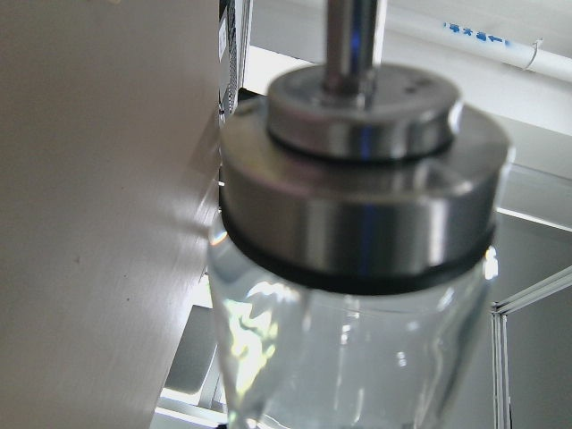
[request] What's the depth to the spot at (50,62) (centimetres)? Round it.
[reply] about 27 centimetres
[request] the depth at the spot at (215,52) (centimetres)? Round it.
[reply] about 68 centimetres
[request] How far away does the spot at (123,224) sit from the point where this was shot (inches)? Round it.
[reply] about 19 inches
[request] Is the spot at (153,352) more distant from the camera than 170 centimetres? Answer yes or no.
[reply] no
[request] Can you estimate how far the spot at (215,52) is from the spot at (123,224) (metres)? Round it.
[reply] about 0.35 metres
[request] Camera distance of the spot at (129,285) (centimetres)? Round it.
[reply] about 57 centimetres
